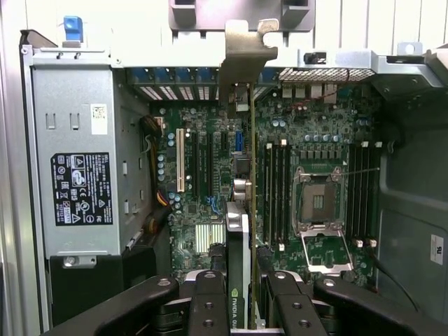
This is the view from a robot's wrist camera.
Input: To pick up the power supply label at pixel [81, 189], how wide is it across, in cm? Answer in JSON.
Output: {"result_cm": 5.0}
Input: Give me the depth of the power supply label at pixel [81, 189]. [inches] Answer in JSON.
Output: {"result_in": 9.4}
